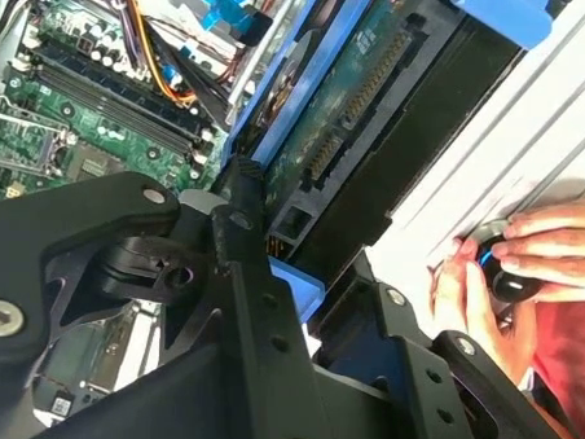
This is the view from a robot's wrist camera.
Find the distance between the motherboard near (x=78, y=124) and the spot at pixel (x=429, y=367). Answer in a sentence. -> The motherboard near (x=78, y=124) and the spot at pixel (x=429, y=367) sit about 388 mm from each other.
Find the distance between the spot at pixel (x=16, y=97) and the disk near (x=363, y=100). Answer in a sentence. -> The spot at pixel (x=16, y=97) and the disk near (x=363, y=100) sit about 374 mm from each other.
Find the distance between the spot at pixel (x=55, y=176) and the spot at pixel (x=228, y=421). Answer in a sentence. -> The spot at pixel (x=55, y=176) and the spot at pixel (x=228, y=421) sit about 416 mm from each other.
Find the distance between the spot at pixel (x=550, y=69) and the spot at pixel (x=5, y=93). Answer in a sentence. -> The spot at pixel (x=550, y=69) and the spot at pixel (x=5, y=93) sit about 434 mm from each other.
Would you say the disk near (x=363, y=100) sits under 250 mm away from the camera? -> yes
